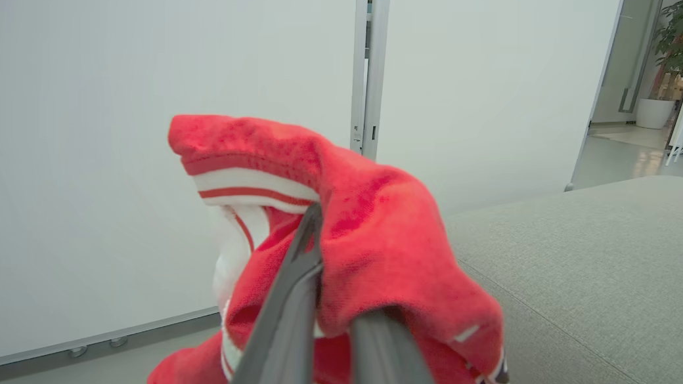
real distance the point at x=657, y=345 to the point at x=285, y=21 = 75.1 cm
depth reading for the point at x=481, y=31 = 87.2 cm
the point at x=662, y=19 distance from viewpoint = 392.7 cm
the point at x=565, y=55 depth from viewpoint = 106.4 cm
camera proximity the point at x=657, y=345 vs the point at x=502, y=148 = the point at x=657, y=345
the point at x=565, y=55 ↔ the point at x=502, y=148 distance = 36.6 cm
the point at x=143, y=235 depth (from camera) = 63.5 cm
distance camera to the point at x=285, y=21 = 63.7 cm
